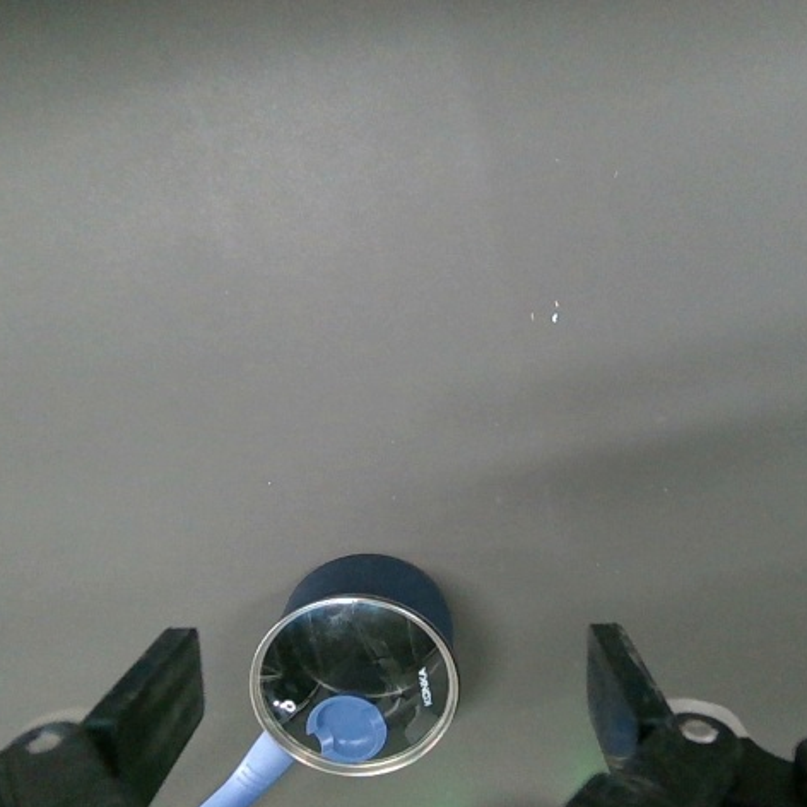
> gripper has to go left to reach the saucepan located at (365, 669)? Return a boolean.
True
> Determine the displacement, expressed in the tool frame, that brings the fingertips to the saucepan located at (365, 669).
Left by 5.1 centimetres, then down by 18.2 centimetres, then forward by 37.4 centimetres
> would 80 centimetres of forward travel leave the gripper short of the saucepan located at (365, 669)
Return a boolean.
False
